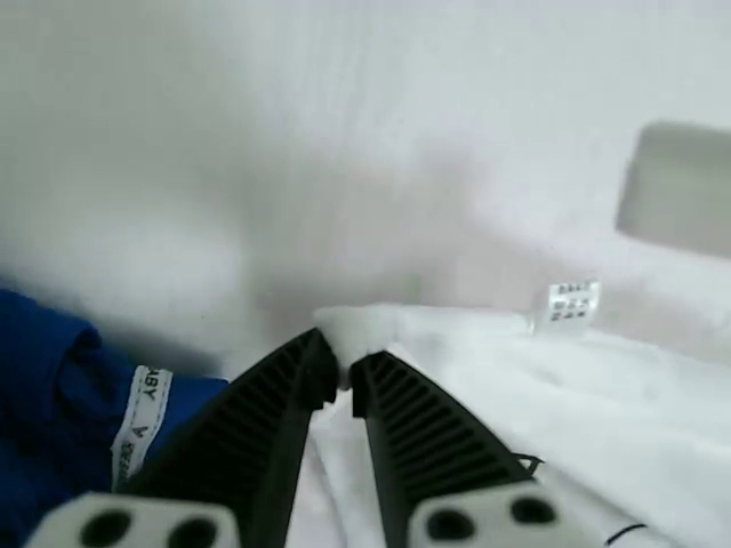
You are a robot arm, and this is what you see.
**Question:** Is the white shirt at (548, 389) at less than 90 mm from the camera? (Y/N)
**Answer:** N

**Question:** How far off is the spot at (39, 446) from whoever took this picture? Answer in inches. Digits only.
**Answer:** 5.9

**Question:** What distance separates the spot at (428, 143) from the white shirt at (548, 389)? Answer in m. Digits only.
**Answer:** 0.086

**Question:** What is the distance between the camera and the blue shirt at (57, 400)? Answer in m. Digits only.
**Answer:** 0.147

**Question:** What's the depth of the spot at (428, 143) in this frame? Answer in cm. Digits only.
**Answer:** 14.6

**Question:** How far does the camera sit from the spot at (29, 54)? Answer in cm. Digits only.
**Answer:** 13.7

